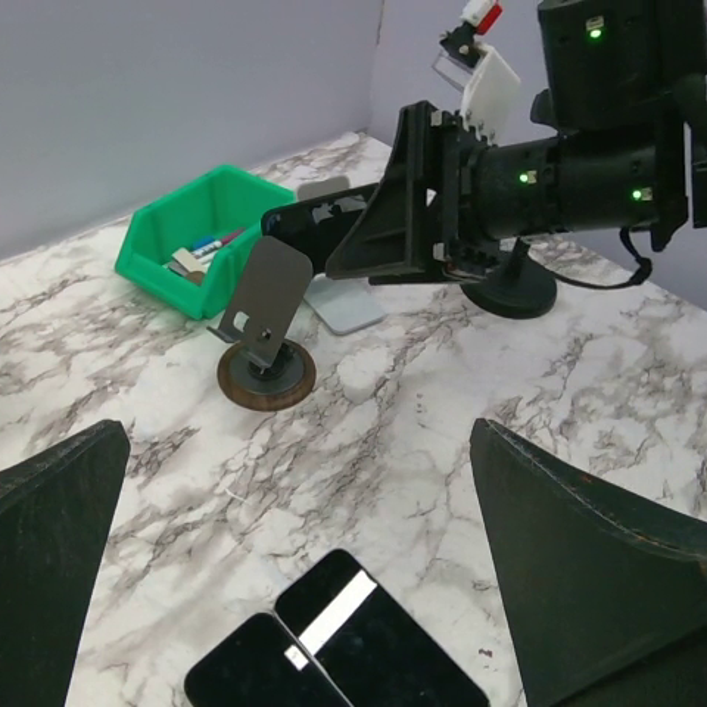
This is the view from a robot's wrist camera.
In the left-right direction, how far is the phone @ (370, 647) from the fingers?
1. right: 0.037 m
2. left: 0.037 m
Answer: 1. right: 0.037 m
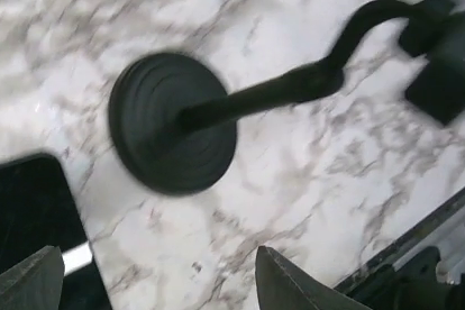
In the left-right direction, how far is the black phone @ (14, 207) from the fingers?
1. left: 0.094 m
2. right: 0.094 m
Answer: 1. left: 0.094 m
